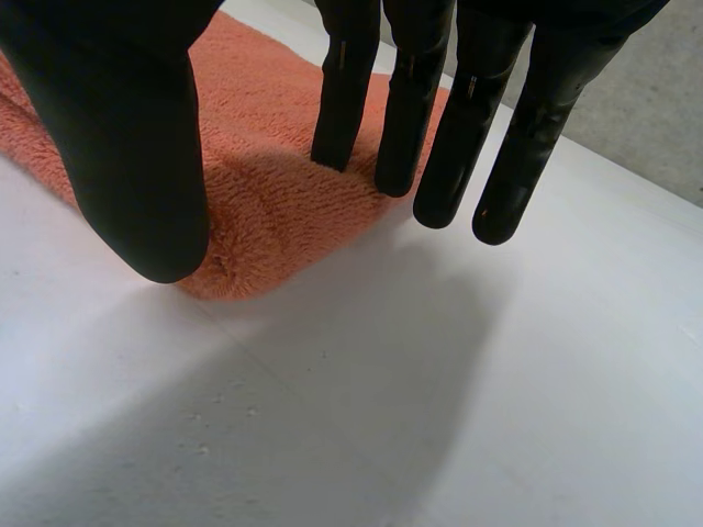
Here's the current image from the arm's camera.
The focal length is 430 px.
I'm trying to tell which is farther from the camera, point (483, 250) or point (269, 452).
point (483, 250)
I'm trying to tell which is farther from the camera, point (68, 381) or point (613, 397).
point (613, 397)
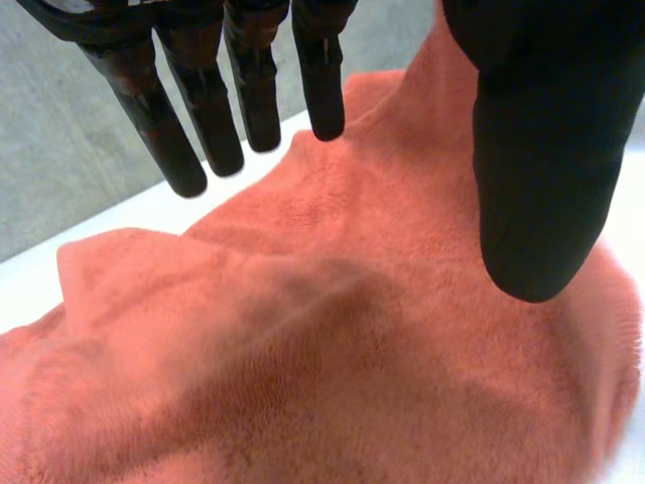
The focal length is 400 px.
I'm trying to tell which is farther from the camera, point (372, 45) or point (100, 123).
point (372, 45)
